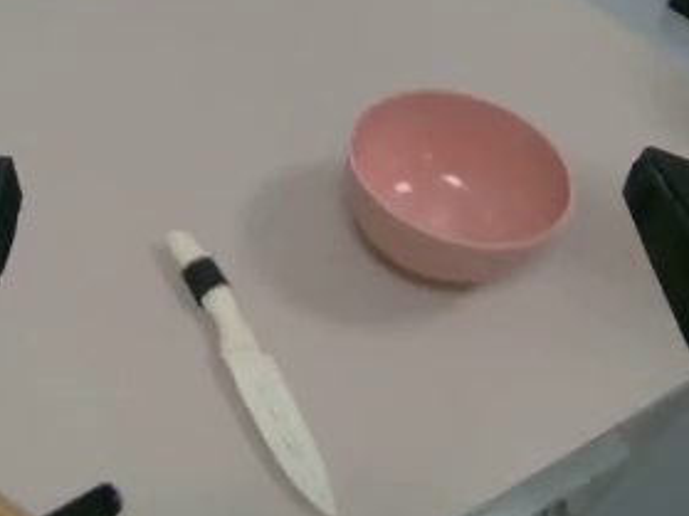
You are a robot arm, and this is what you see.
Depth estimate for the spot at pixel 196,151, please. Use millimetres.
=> 591 mm
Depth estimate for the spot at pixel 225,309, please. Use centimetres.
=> 48.6 cm
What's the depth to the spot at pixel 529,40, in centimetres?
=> 79.7 cm
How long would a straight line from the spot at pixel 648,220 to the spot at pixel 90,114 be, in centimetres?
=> 53.4 cm
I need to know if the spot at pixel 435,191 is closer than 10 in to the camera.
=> nope
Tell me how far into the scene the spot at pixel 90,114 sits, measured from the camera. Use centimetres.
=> 59.6 cm
